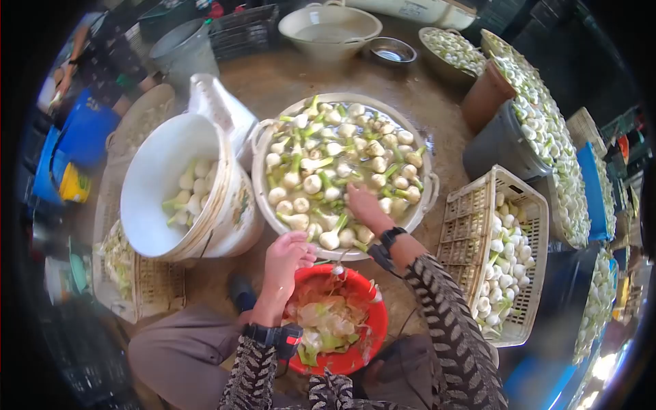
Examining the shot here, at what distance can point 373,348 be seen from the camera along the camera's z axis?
412mm

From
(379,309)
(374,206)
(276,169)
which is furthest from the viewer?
(276,169)

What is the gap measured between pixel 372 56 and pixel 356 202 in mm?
867

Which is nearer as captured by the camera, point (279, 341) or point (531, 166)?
point (279, 341)

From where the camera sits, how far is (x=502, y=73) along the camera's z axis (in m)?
0.50

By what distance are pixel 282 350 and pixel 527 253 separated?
31.05 inches

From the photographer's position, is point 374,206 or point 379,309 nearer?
point 379,309

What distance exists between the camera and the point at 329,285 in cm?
54.8

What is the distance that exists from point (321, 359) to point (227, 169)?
517 millimetres

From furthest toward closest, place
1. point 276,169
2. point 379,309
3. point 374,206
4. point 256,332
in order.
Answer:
point 276,169 > point 374,206 > point 379,309 > point 256,332

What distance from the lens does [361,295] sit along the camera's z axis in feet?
1.73

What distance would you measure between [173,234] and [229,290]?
0.846 feet

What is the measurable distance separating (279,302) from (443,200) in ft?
2.34

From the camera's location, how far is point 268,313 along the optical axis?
0.30 meters

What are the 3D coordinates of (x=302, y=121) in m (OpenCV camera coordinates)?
(-0.111, -0.278, 0.589)

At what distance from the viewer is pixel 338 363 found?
1.397 ft

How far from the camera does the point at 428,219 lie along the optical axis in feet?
2.43

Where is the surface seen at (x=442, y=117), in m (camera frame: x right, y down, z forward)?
(0.506, -0.463, 0.856)

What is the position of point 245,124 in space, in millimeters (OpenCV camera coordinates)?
(-269, -251, 521)

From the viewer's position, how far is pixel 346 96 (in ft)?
2.03

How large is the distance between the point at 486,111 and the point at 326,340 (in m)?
0.98

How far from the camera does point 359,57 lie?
33.53 inches

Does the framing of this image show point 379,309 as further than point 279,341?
Yes
